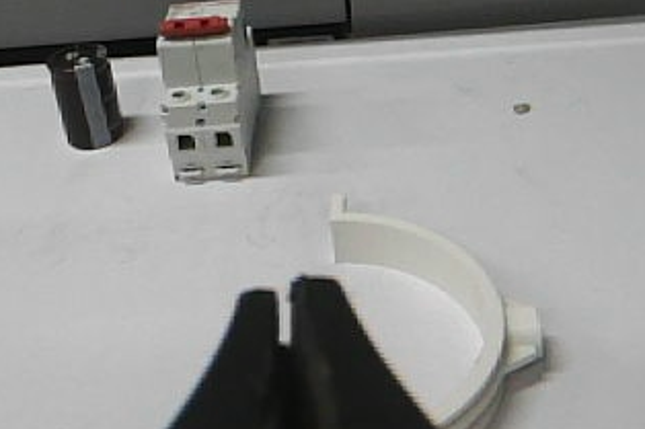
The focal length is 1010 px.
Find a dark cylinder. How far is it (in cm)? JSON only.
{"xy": [77, 68], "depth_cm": 48.5}
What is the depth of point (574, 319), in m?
0.362
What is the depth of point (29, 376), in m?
0.370
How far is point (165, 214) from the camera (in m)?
0.449
